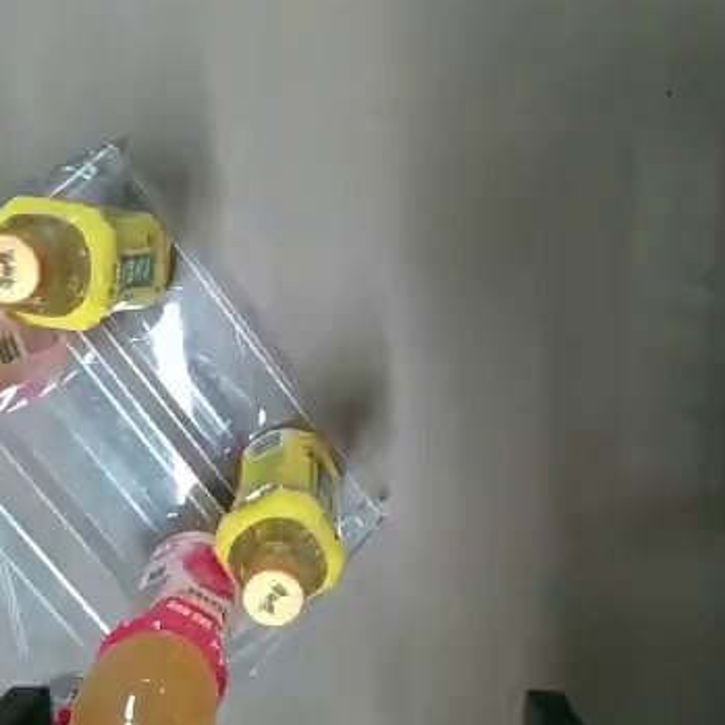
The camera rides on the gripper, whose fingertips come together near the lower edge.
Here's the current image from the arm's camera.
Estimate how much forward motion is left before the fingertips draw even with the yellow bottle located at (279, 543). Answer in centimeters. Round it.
It's 24 centimeters.
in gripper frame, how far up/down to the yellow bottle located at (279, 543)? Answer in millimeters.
It's 31 millimeters down in the gripper's frame.
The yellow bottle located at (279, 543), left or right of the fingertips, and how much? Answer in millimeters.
Best guess: 24 millimeters left.
